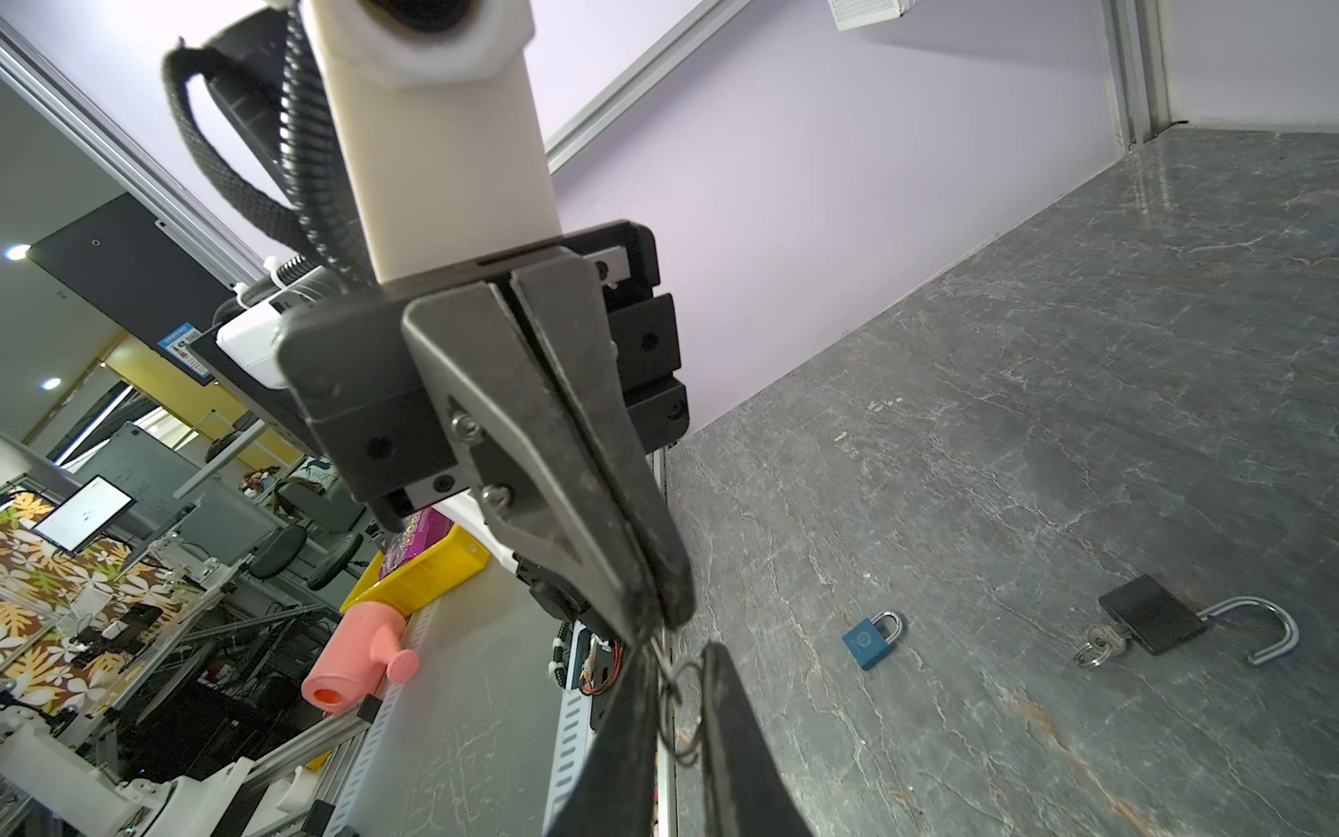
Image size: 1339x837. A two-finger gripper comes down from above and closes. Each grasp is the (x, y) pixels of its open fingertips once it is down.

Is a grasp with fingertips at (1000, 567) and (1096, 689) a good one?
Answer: No

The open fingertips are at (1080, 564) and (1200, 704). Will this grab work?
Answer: Yes

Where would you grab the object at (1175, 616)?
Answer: [[1091, 586], [1186, 673]]

